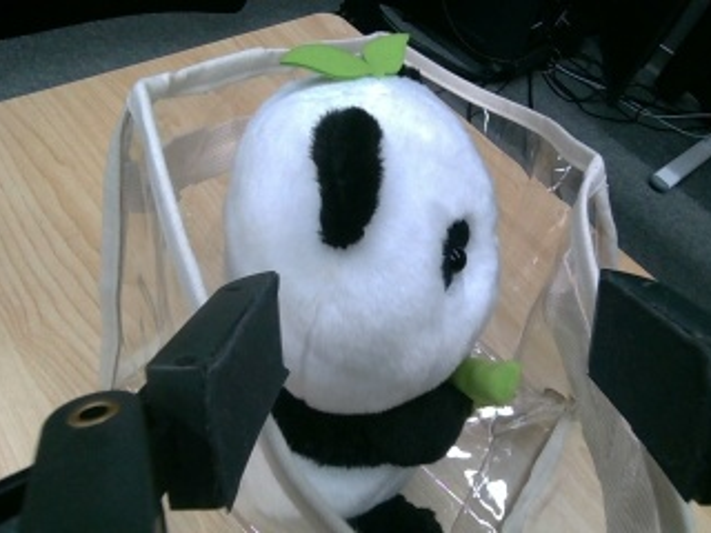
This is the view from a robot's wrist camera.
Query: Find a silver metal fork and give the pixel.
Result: Silver metal fork not found.
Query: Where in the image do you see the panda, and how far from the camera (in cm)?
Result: <369, 247>, 14.2 centimeters
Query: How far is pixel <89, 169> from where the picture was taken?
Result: 39.1 centimeters.
